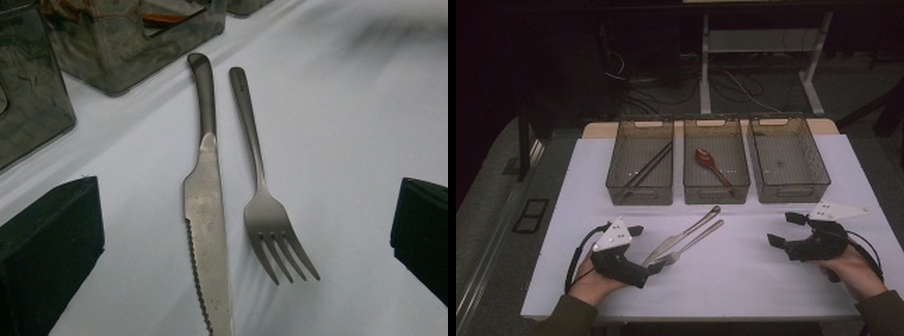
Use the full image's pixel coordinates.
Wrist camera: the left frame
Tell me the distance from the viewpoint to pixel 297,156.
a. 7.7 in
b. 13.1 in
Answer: a
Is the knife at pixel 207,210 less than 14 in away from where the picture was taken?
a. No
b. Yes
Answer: b
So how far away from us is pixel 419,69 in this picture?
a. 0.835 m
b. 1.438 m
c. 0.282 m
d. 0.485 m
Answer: c
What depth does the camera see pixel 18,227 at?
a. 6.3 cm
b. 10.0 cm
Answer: a
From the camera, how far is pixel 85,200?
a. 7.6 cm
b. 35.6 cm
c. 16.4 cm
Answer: a
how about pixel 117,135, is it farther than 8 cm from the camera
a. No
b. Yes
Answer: b
